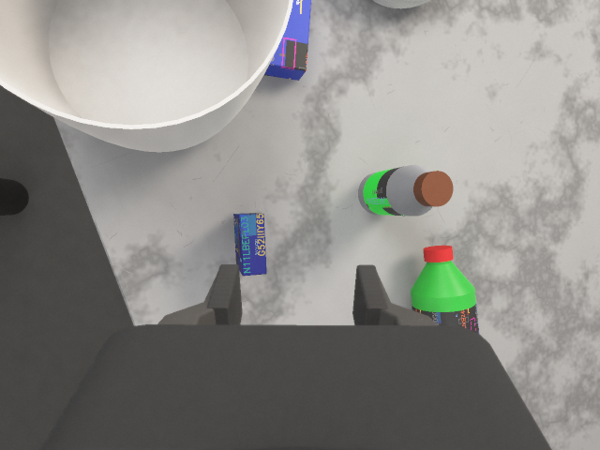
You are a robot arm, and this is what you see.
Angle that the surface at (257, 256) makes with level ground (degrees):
0°
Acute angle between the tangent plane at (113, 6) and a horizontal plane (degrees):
0°
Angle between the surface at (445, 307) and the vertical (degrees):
61°
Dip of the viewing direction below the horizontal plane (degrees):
76°
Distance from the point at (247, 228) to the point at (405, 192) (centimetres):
14.3 cm
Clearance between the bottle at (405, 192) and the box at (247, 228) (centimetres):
11.7 cm
